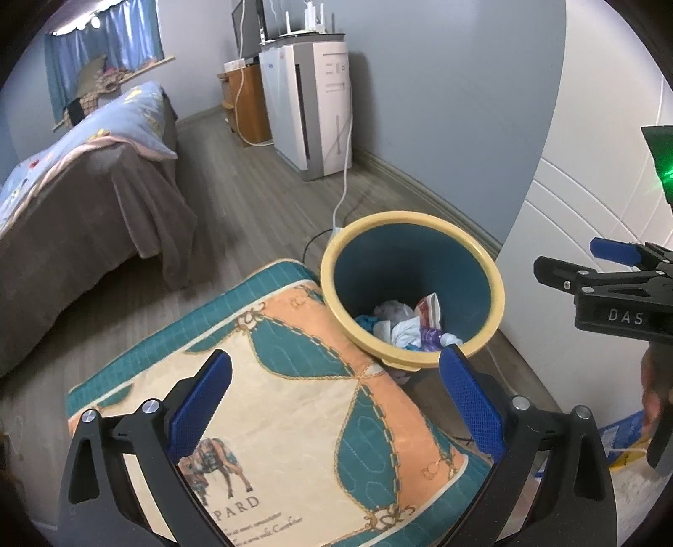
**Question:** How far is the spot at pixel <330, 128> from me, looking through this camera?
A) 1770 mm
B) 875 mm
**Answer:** B

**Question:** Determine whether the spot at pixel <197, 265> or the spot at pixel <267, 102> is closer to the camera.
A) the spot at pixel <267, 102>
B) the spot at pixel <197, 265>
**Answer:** B

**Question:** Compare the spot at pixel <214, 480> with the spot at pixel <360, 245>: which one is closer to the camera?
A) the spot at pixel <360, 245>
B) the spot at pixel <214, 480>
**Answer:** B

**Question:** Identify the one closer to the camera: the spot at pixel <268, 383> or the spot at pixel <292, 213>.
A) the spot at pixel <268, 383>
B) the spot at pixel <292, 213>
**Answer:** A

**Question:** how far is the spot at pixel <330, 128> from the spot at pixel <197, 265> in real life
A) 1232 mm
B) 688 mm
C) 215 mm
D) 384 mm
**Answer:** B

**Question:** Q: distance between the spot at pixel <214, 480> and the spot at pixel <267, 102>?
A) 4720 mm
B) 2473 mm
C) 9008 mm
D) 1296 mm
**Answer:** D

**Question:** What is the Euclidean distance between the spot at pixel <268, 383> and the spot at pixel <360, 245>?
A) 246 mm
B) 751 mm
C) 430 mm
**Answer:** A

